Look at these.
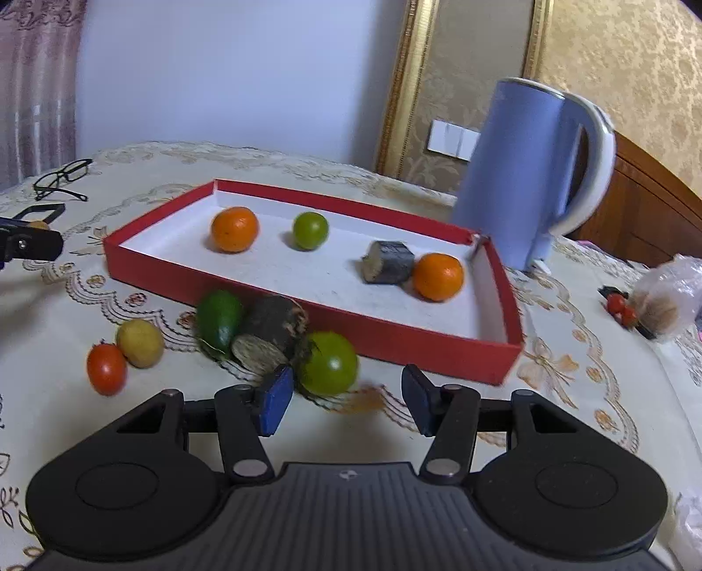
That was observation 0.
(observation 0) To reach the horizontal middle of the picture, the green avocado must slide right.
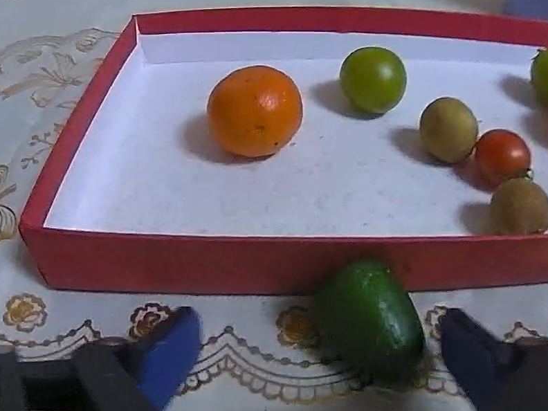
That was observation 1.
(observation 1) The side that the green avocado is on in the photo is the right.
